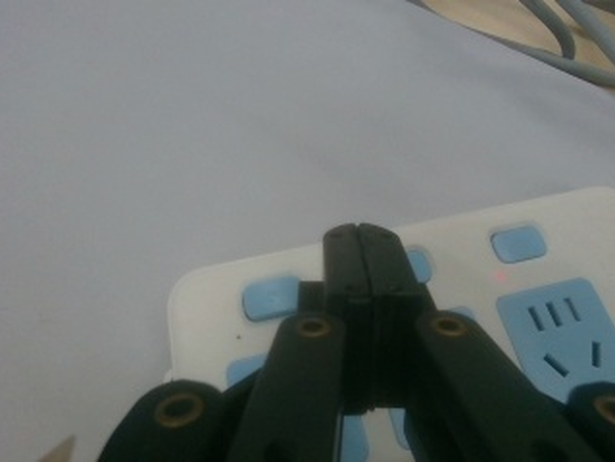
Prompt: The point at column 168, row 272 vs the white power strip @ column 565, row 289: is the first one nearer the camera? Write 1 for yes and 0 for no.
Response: 0

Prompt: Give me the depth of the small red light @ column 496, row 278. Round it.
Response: approximately 13 cm

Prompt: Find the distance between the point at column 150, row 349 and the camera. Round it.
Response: approximately 15 cm

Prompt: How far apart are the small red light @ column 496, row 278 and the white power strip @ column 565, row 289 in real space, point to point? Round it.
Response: approximately 2 cm

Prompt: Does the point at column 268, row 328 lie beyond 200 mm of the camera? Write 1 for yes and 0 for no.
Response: 0

